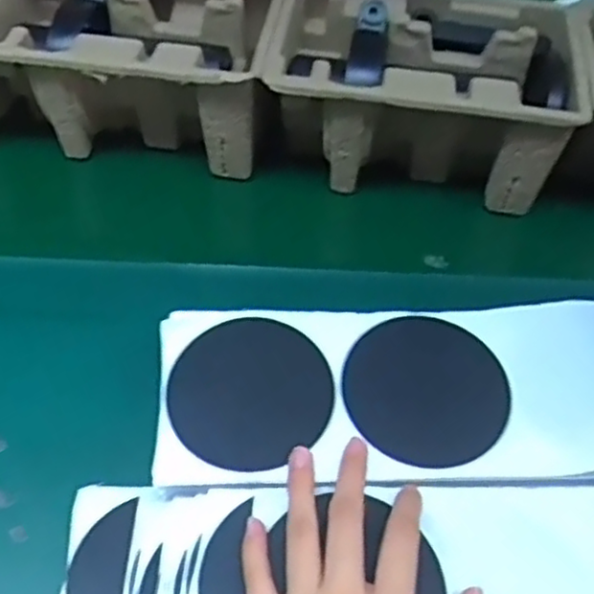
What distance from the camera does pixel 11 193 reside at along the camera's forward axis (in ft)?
2.101

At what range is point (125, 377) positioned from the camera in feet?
1.448

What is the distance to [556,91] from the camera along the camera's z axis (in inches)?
19.95

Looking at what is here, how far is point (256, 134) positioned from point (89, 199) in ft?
0.595

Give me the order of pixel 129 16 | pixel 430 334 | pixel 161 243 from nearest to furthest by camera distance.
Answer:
pixel 430 334, pixel 129 16, pixel 161 243

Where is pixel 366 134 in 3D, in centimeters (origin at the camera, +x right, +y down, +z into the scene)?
(5.1, -12.0, 52.3)

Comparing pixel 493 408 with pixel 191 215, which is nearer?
pixel 493 408

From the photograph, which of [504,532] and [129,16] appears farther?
[129,16]

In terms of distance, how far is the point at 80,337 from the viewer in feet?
1.522

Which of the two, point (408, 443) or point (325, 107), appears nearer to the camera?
point (408, 443)

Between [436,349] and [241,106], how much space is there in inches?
8.97

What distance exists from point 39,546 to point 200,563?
0.102 metres

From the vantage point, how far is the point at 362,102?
1.609ft

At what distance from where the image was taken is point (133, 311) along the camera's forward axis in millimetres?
466

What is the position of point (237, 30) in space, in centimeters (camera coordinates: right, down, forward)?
(-4.8, -21.6, 56.7)

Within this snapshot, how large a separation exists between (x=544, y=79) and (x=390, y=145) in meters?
0.123

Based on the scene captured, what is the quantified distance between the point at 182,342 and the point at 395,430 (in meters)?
0.134

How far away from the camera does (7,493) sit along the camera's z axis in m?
0.412

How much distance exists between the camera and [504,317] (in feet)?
1.477

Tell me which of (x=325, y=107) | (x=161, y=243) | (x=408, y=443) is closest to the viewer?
(x=408, y=443)

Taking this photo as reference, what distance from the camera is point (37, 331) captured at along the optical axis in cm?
47.2

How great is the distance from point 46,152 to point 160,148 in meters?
0.107

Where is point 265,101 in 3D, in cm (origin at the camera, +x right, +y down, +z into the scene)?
(-2.3, -14.2, 51.0)
